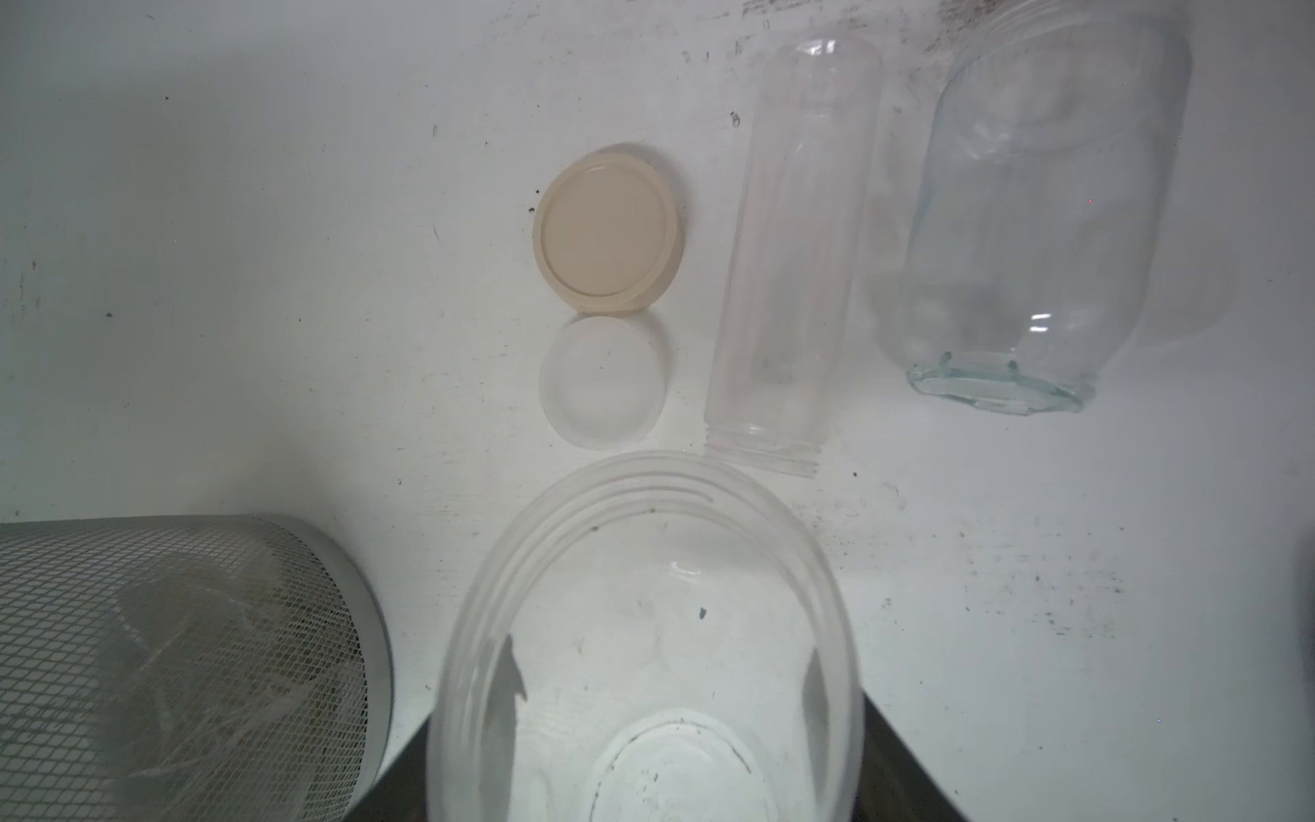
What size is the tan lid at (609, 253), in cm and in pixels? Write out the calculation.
Real span ≈ 8.2 cm
Endpoints: (590, 156), (622, 313)
Span in the image = √((622 - 590)² + (313 - 156)²) = 160 px
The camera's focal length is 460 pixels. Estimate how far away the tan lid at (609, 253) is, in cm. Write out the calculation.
Distance from the camera = focal length × real span / span in the image = 460 × 8.2 / 160 = 23.6 cm
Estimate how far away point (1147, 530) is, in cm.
20.3
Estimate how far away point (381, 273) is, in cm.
28.6
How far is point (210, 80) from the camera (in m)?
0.326
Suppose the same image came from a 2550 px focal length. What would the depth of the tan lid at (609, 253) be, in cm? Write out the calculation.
Distance from the camera = focal length × real span / span in the image = 2550 × 8.2 / 160 = 130.7 cm
